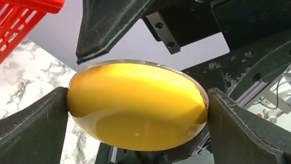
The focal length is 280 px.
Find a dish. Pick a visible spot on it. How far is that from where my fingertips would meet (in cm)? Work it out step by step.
Where the fingertips would meet: at (137, 94), depth ≈ 14.9 cm
Dish: at (137, 106), depth ≈ 11.7 cm
Ahead = object depth - fingertip depth = 11.7 - 14.9 = -3.2 cm
Right of the fingertips ≈ 0.1 cm
Down from the fingertips ≈ 0.1 cm
Straight-line distance = √(ahead² + right² + down²) = √((-3.2)² + 0.1² + 0.1²) = 3.2 cm
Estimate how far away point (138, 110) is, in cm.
11.8
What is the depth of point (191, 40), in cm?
22.4
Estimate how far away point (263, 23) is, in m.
0.20
